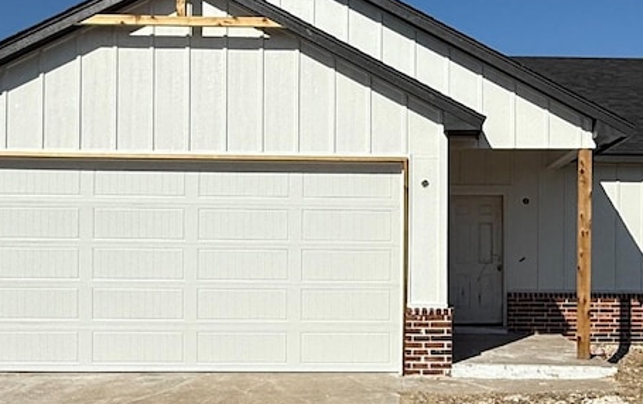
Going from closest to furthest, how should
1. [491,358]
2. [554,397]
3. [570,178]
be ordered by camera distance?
[554,397], [491,358], [570,178]

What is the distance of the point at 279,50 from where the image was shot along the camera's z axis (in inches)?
466

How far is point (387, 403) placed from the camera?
10267mm

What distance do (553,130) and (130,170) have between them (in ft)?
17.9

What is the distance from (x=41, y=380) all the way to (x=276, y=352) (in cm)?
272

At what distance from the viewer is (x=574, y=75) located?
60.8 feet

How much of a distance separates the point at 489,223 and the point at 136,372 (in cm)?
633

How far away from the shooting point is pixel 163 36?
39.4 ft

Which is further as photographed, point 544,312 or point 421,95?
point 544,312

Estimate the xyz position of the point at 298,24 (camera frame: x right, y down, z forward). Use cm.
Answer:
(-26, -213, 1151)

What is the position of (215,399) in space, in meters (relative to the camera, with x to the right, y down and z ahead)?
(-1.12, 2.13, 10.73)

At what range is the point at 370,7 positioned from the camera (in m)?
13.4

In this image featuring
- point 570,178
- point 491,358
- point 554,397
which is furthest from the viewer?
point 570,178

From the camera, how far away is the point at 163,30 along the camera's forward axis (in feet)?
39.3

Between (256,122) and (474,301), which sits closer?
(256,122)

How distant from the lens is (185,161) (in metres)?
12.1

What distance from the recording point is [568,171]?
15.4 m

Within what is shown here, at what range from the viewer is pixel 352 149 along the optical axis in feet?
38.8

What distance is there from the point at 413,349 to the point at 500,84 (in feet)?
12.4

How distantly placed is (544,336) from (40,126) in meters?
8.02

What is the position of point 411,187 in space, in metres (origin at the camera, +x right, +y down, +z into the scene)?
(1.13, -0.18, 11.75)

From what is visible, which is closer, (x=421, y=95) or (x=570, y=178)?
(x=421, y=95)

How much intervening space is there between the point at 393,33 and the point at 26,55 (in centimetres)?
469
